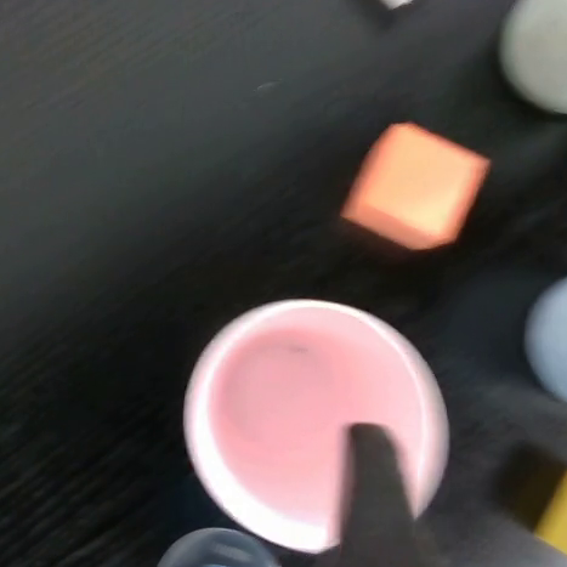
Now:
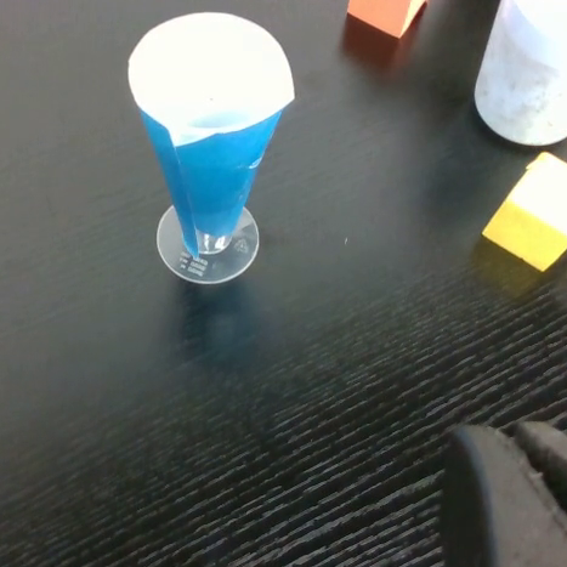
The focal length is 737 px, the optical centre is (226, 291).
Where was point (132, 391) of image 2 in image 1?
out of view
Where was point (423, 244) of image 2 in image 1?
[474, 528]
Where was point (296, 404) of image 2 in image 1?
out of view
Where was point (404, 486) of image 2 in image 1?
out of view
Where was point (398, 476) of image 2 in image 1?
out of view
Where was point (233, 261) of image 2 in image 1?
out of view
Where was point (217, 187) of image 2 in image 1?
out of view
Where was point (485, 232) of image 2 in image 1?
[546, 506]
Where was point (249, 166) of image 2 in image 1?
out of view
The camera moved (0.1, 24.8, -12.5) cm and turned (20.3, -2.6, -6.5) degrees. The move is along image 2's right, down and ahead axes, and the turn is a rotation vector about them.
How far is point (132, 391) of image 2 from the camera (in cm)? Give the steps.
Same point in image 1: out of view, so can't triangulate
Depth ≈ 35.2 cm
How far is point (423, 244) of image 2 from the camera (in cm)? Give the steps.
Same point in image 1: (474, 528)
Lens distortion: small
With the camera's turn undone = (474, 528) rotated by (-20.3, 2.6, 6.5) degrees = (519, 916)
Disparity in y = 916 − 244 = 672 px
Pixels from centre = 916 − 291 = 625 px
Depth = (focal length × move down − pixels from centre × move ahead) ÷ disparity = (737 × 24.8 − 625 × (-12.5)) ÷ 672 = (18277.6 − (-7812.5)) ÷ 672 = 26090.1 ÷ 672 = 38.8 cm
